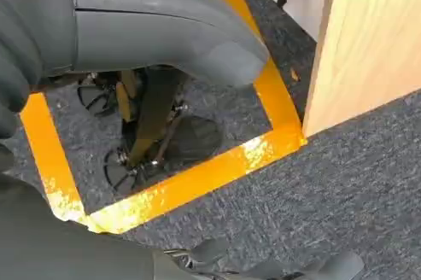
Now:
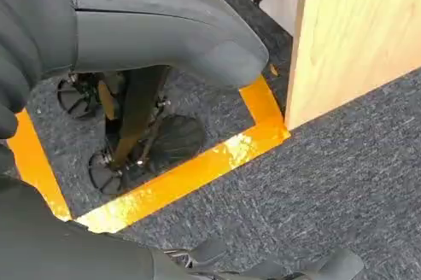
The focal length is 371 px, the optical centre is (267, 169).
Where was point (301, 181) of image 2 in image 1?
[316, 189]
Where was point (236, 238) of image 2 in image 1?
[247, 244]
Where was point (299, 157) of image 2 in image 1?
[315, 165]
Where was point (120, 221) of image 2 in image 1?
[133, 220]
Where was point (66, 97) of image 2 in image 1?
[85, 93]
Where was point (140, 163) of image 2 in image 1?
[155, 163]
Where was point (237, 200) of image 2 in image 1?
[250, 205]
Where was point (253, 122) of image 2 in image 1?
[270, 127]
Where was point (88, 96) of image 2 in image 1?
[107, 92]
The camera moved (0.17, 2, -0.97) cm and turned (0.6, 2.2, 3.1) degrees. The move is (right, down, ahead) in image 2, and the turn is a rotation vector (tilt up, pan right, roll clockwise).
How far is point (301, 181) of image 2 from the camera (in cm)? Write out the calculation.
Match in image 1: (316, 189)
Lens distortion: small
Corrected for the turn = (316, 189) rotated by (-0.6, -2.2, -3.1) degrees = (303, 191)
Shift in y = 191 − 181 = 10 px
Pixels from centre = 191 − 169 = 22 px
Depth = (focal length × move down − pixels from centre × move ahead) / shift = (371 × 2 − 22 × (-0.97)) / 10 = (742 − (-21.34)) / 10 = 763.34 / 10 = 76.3 cm
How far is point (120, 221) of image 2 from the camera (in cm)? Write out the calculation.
Match in image 1: (133, 220)
Lens distortion: small
Corrected for the turn = (133, 220) rotated by (-0.6, -2.2, -3.1) degrees = (120, 232)
Shift in y = 232 − 221 = 11 px
Pixels from centre = 232 − 169 = 63 px
Depth = (focal length × move down − pixels from centre × move ahead) / shift = (371 × 2 − 63 × (-0.97)) / 11 = (742 − (-61.11)) / 11 = 803.11 / 11 = 73.0 cm
